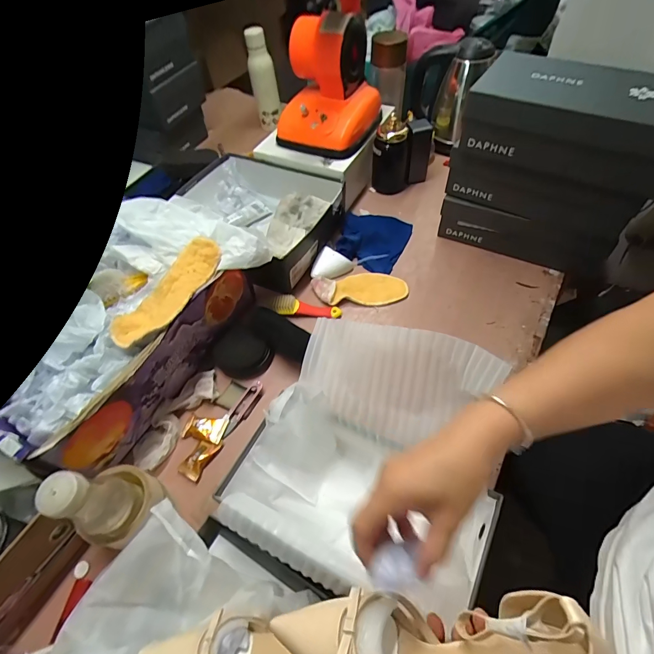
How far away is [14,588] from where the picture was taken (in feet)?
1.429

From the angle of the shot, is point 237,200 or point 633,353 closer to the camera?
point 633,353

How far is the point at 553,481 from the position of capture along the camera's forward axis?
21.87 inches

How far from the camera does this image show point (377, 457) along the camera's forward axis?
0.527m

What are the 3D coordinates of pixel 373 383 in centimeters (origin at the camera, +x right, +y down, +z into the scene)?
(6.0, 7.2, 48.2)

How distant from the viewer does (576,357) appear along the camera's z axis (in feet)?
1.002

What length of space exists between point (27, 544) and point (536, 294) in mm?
833

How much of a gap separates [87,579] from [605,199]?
895 millimetres

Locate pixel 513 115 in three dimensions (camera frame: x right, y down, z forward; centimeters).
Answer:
(27.5, -31.2, 55.8)

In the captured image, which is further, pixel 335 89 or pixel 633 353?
pixel 335 89

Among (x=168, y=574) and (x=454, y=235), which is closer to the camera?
(x=168, y=574)

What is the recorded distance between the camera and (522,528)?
1.769 ft

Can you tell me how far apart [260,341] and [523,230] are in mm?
512

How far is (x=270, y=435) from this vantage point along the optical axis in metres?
0.468

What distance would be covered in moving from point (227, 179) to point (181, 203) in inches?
11.21

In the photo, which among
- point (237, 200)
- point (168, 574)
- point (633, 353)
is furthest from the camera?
point (237, 200)

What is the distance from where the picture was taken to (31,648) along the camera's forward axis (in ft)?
1.452

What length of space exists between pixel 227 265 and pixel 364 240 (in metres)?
0.297

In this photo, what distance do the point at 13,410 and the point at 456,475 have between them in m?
0.525

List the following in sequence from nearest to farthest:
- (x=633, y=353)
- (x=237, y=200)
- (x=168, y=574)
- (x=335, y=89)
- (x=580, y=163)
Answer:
1. (x=633, y=353)
2. (x=168, y=574)
3. (x=580, y=163)
4. (x=335, y=89)
5. (x=237, y=200)

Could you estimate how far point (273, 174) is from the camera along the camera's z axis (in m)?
0.842

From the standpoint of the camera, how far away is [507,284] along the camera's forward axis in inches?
27.96

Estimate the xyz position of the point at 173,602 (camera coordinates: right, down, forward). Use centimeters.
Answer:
(-17.5, 31.4, 43.1)
